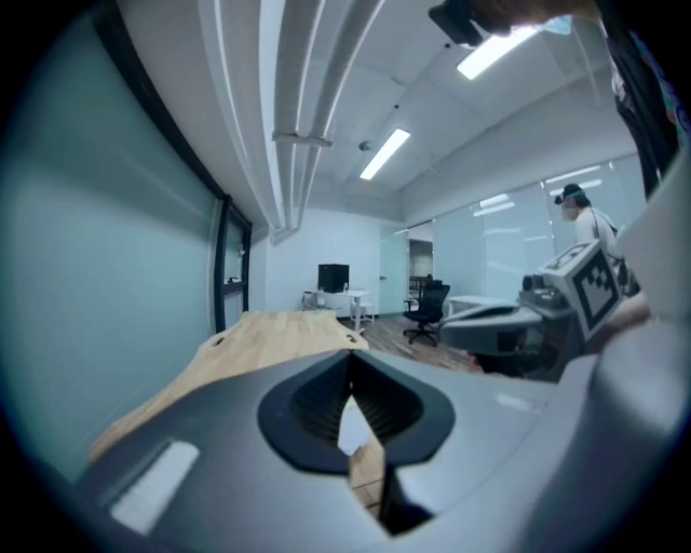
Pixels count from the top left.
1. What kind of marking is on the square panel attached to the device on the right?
It has a black-and-white blocky pattern, like a square fiducial marker.
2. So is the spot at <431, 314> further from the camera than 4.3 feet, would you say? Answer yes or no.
yes
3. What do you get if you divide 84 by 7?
12
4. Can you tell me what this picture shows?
A fisheye view from a gripper looks across an office-like room with a table, a chair, glass walls and people on the right.
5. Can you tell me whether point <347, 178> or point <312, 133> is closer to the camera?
point <312, 133>
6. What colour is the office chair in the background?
Black
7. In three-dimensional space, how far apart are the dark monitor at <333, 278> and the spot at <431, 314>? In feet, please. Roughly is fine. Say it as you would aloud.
six feet
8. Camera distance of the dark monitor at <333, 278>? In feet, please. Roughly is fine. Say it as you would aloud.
nine feet
